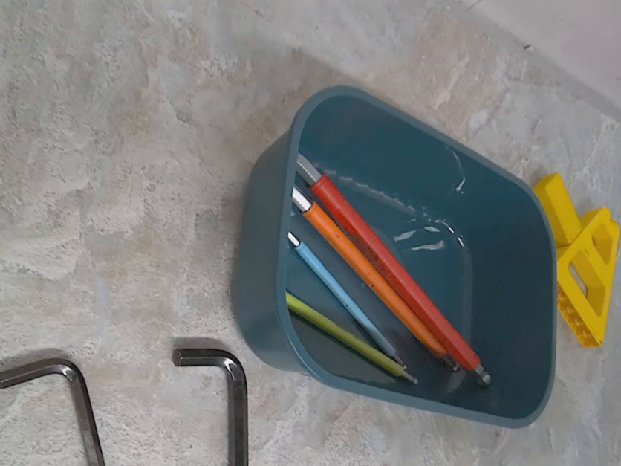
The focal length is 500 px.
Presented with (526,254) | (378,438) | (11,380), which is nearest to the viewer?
(11,380)

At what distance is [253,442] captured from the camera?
29.4 centimetres

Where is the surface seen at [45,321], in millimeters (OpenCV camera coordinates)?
(-134, 41, 228)

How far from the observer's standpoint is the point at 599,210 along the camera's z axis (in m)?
0.584

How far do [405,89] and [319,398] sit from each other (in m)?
0.250

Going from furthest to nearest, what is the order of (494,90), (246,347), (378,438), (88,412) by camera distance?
(494,90)
(378,438)
(246,347)
(88,412)

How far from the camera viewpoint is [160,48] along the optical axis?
0.999ft

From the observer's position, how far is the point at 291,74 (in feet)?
1.217

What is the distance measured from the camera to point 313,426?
32.6 centimetres

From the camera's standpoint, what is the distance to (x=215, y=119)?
0.321 m

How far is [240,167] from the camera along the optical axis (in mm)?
327

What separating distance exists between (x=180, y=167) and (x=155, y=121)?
1.16 inches

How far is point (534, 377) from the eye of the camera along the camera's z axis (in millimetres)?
391

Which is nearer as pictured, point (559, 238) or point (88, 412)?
point (88, 412)

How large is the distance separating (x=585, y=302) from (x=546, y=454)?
0.462 ft

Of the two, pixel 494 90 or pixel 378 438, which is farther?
pixel 494 90

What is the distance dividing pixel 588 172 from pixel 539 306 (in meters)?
0.264

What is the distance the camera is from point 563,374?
0.520m

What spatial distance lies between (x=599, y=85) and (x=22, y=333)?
0.667m

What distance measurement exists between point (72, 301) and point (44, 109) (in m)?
0.098

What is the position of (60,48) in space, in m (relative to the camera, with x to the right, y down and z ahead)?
(-0.138, -0.096, 0.262)

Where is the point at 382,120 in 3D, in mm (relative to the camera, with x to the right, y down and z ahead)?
(39, -63, 334)

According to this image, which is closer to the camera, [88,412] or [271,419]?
[88,412]
